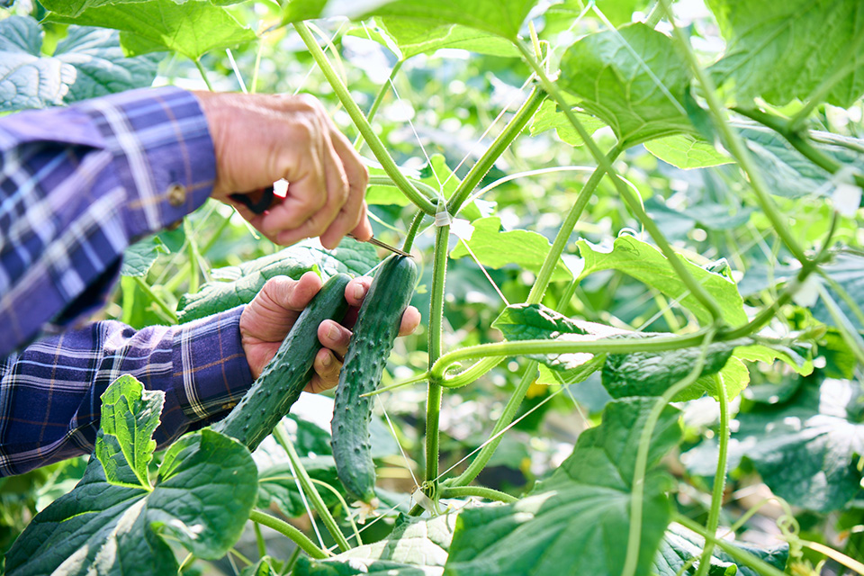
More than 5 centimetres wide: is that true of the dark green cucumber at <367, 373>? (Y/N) N
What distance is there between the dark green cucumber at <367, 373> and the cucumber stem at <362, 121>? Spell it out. twenty-one centimetres
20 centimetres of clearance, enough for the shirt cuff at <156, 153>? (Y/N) Y
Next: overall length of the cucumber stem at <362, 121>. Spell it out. nineteen centimetres
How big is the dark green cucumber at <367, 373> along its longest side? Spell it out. twenty centimetres
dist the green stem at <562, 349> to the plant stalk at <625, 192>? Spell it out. twelve centimetres
